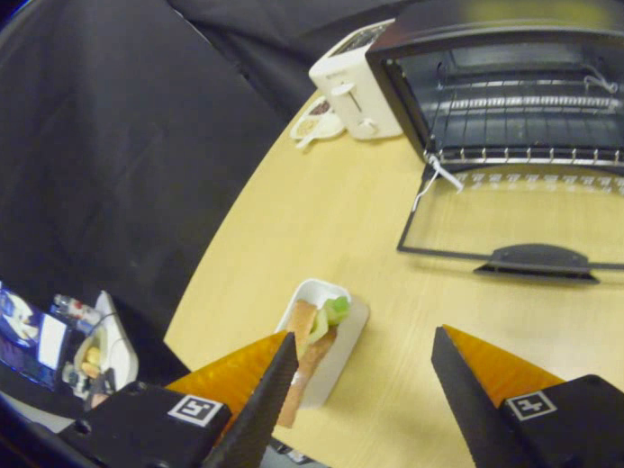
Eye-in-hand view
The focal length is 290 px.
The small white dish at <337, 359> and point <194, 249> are 28 inches apart.
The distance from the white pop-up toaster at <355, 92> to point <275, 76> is 21 inches.
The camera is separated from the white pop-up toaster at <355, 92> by 14 inches.
